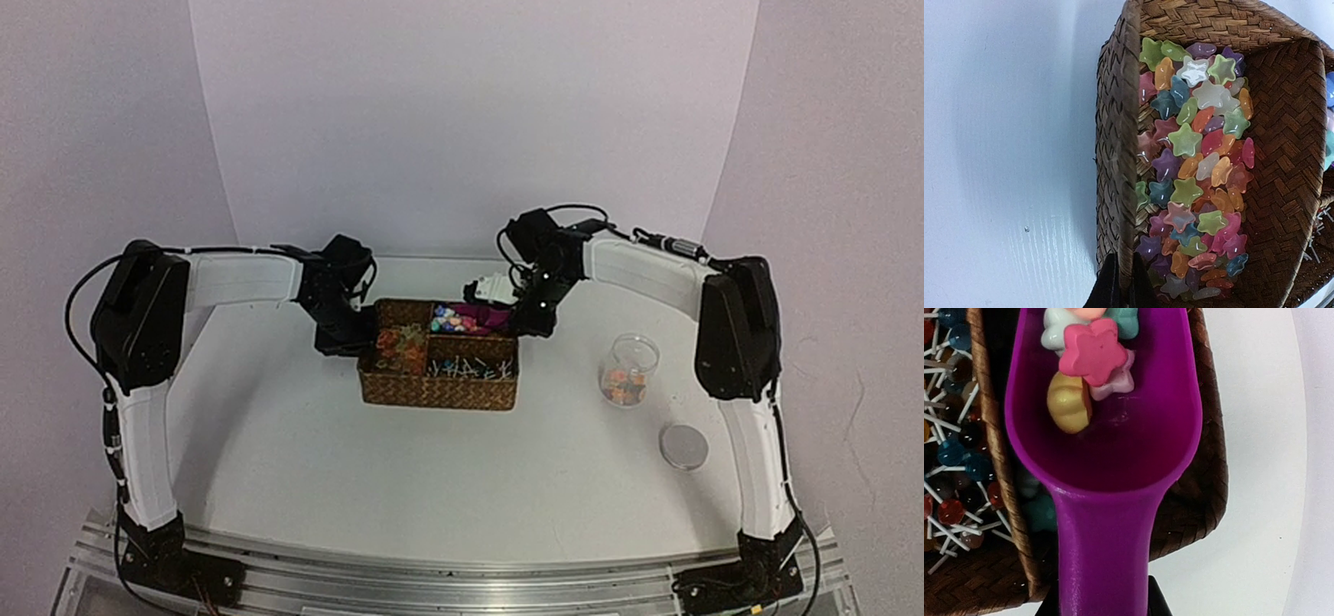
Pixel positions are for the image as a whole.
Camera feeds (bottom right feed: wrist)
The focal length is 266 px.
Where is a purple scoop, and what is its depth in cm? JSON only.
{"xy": [1109, 450], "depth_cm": 9.3}
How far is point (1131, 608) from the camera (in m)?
0.06
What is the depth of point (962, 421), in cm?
12.6
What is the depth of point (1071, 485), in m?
0.06
